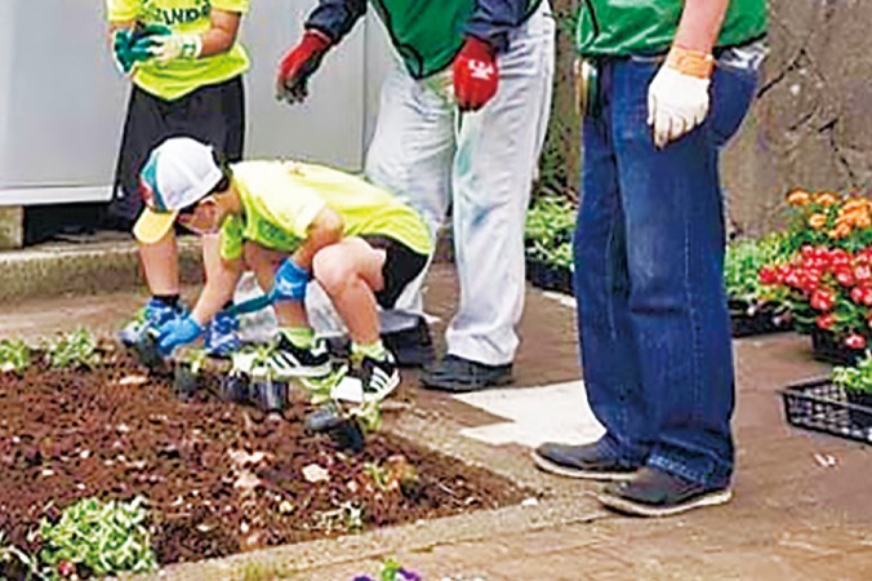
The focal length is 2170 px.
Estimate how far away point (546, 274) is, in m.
8.344
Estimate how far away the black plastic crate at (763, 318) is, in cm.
769.9
